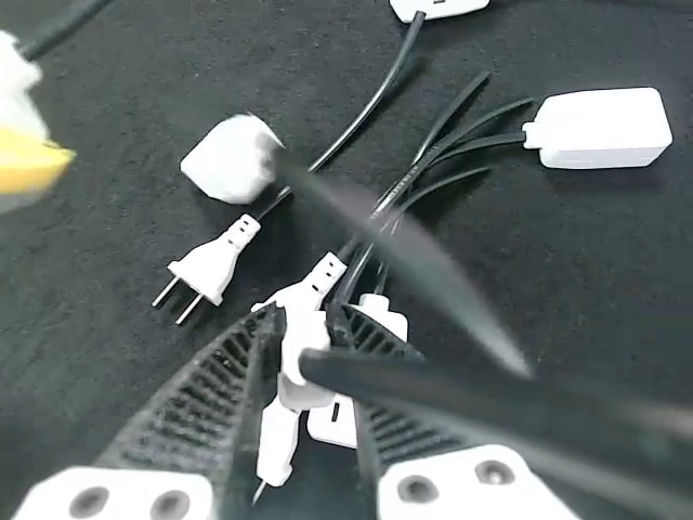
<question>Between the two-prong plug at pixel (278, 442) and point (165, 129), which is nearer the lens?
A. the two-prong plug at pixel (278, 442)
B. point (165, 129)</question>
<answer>A</answer>
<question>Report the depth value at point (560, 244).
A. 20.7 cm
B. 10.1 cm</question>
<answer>A</answer>
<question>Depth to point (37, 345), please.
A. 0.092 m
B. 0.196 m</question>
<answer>B</answer>
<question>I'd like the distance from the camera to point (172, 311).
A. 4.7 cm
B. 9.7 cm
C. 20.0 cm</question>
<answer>C</answer>
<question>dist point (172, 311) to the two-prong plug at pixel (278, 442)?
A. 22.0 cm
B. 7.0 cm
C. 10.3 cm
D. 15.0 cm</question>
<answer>B</answer>
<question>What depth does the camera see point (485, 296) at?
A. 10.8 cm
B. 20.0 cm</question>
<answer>B</answer>
